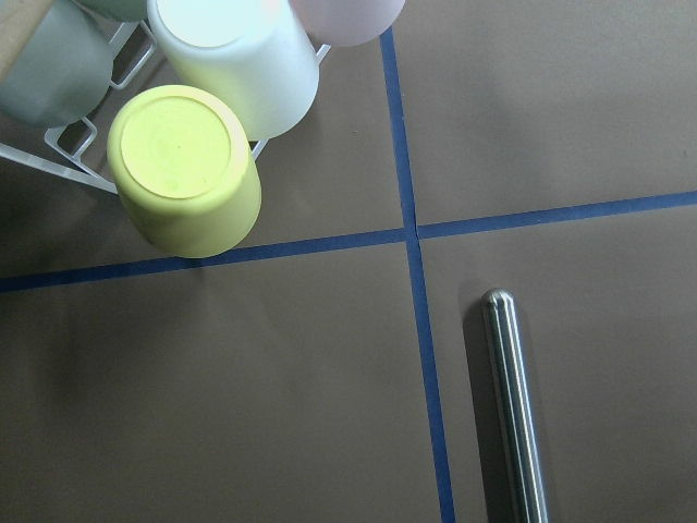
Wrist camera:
viewer distance to pixel (325,447): 0.362 meters
pixel (466,214) / the steel muddler at (514,414) distance: 0.143 meters
lens-to-steel muddler at (514,414) distance: 0.344 meters
Distance (pixel (146,172), pixel (108,271)): 0.187 meters
